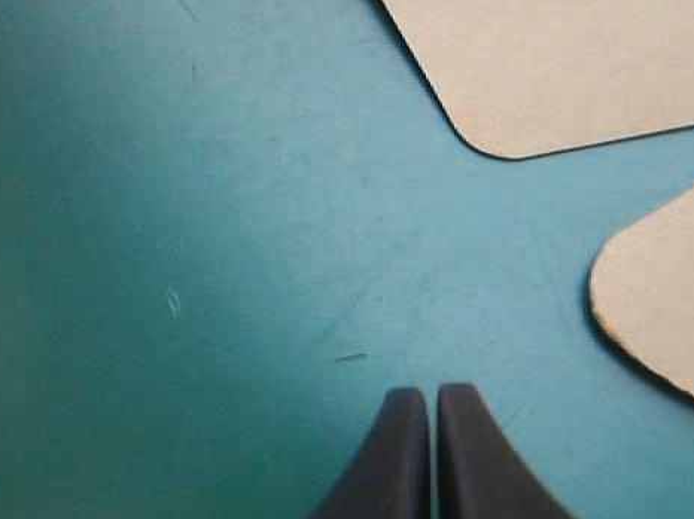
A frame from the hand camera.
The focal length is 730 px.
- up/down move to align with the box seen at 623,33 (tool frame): up by 2 inches
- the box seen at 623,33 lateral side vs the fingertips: right
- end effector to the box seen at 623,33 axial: 5 inches
